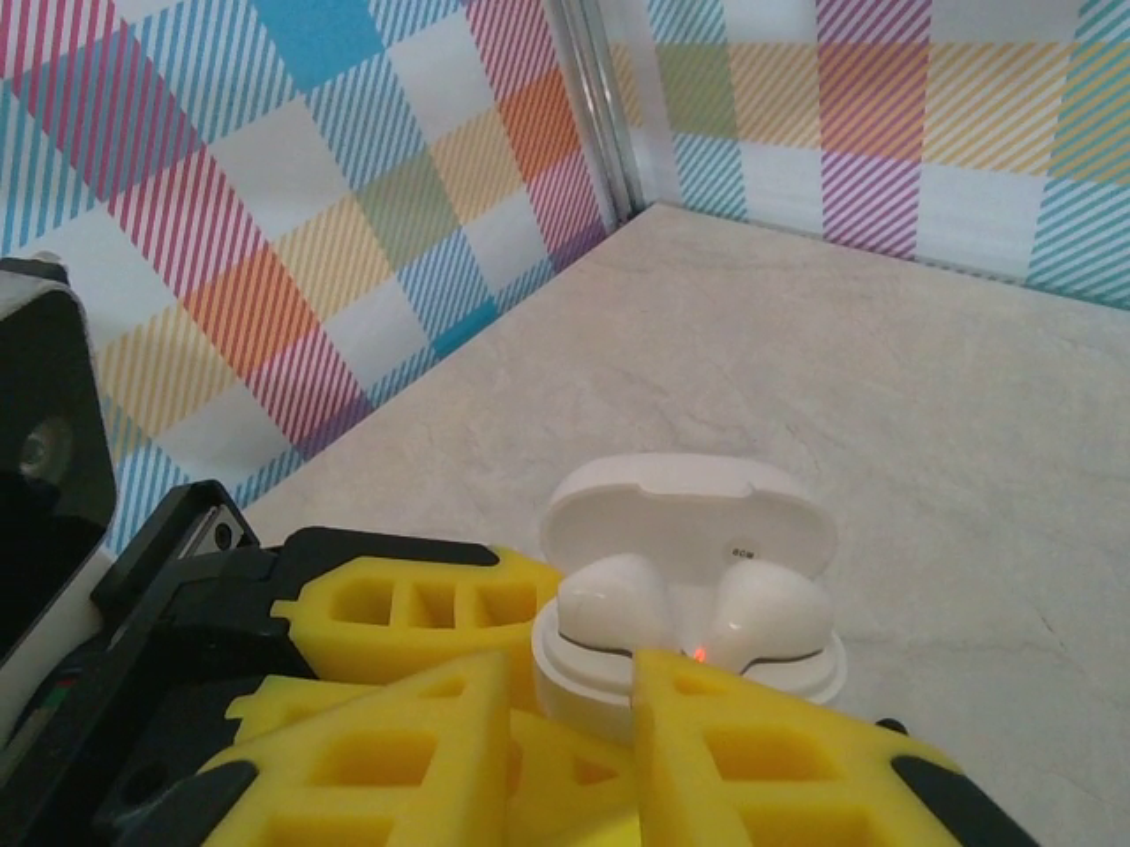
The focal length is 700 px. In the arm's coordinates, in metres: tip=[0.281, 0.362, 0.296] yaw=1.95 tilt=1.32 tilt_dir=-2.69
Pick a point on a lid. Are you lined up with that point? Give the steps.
Lid: pixel (696, 512)
Spot straight below the gripper: (574, 699)
Error right in the image ≈ 0.021 m
Error up in the image ≈ 0.022 m
Image right, in the arm's axes = (cos(yaw), sin(yaw)) = (cos(1.95), sin(1.95)) = (-0.370, 0.929)
Image up, in the arm's axes = (-sin(yaw), cos(yaw)) = (-0.929, -0.370)
Move = error right × image right + error up × image up = 0.021 × (-0.370, 0.929) + 0.022 × (-0.929, -0.370) = (-0.028, 0.011) m
Target = tip + move = (0.281, 0.362) + (-0.028, 0.011) = (0.253, 0.373) m
Distance to move = √((-0.028)² + 0.011²) = 0.030 m
Lined up (within 0.02 m)? 0.030 ≥ 0.02, so no
